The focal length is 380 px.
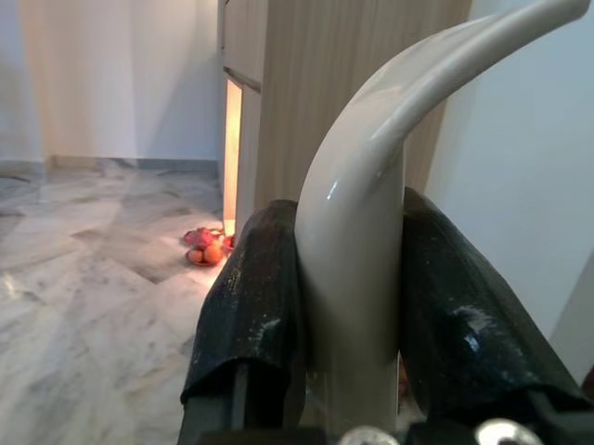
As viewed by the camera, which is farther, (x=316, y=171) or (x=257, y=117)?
(x=257, y=117)

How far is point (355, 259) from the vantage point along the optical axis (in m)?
0.064

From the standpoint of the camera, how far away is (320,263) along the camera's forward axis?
0.065m

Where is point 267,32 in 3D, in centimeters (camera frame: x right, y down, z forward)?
(-6.4, -38.5, 79.1)

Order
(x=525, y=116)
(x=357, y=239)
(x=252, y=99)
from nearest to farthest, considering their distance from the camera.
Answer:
(x=357, y=239) < (x=525, y=116) < (x=252, y=99)

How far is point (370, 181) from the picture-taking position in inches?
2.45

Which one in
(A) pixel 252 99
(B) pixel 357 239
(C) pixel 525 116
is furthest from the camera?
(A) pixel 252 99

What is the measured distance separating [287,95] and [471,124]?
44.3 cm

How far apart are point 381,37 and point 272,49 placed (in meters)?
0.250

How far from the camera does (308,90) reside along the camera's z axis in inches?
33.58

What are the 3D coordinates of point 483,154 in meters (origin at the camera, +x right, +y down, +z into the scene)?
(0.421, -0.141, 0.857)

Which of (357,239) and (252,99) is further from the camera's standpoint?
(252,99)

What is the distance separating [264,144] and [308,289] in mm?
845

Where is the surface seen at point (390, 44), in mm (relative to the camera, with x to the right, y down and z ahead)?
(209, -390, 854)

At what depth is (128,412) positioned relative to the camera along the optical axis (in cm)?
96.2

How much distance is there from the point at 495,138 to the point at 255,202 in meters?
0.567

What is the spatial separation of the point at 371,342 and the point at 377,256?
1.9 centimetres

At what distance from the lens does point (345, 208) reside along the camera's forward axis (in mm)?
63

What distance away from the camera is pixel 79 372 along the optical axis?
1.073 meters

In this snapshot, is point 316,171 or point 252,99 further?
point 252,99

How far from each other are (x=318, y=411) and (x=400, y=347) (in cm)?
2.5

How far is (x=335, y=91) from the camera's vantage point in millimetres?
865

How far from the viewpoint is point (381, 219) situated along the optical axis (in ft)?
0.208
